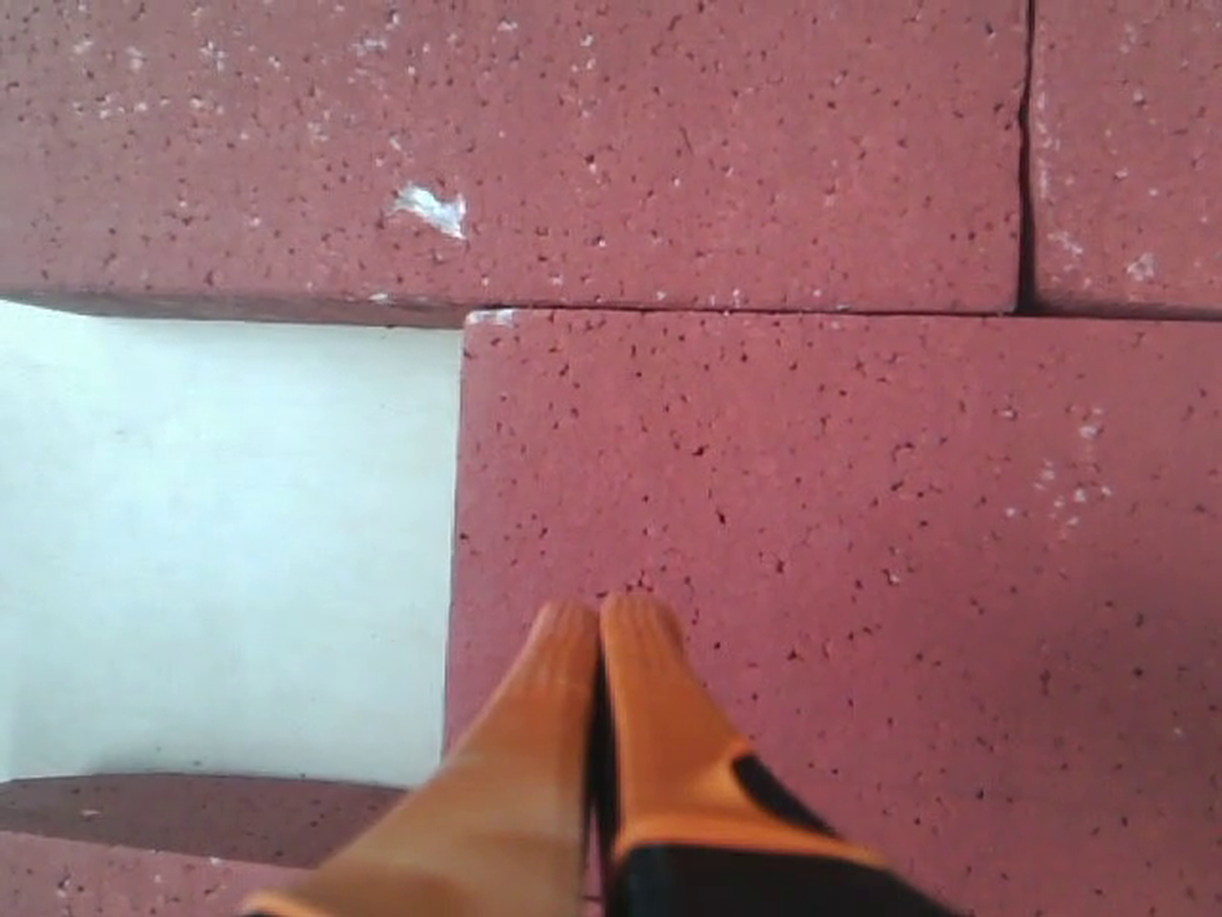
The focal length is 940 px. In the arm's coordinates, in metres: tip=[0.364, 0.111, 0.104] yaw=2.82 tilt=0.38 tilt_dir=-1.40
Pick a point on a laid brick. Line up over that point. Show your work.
Laid brick: pixel (930, 535)
Spot straight below the gripper: (666, 569)
Gap right in the image ≈ 0.052 m
Gap up in the image ≈ 0.010 m
Image right, in the arm's axes = (cos(yaw), sin(yaw)) = (cos(2.82), sin(2.82)) = (-0.949, 0.316)
Image up, in the arm's axes = (-sin(yaw), cos(yaw)) = (-0.316, -0.949)
Move = gap right * image right + gap up * image up = 0.052 * (-0.949, 0.316) + 0.010 * (-0.316, -0.949) = (-0.053, 0.007) m
Target = tip + move = (0.364, 0.111) + (-0.053, 0.007) = (0.311, 0.118) m
Distance to move = sqrt((-0.053)^2 + 0.007^2) = 0.053 m
Already lined up (within 0.02 m)? 0.053 >= 0.02, so no
